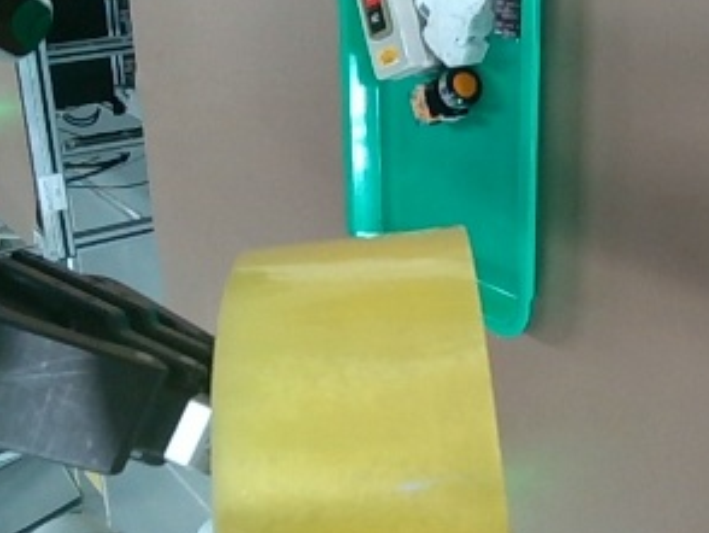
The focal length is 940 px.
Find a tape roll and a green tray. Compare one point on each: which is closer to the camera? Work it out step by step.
Tape roll: pixel (358, 498), depth ≈ 15.5 cm
Green tray: pixel (464, 172), depth ≈ 83.0 cm
Depths: 15.5 < 83.0
Closer: tape roll
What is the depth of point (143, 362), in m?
0.212
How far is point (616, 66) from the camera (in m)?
0.681
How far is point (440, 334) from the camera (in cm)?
16.8
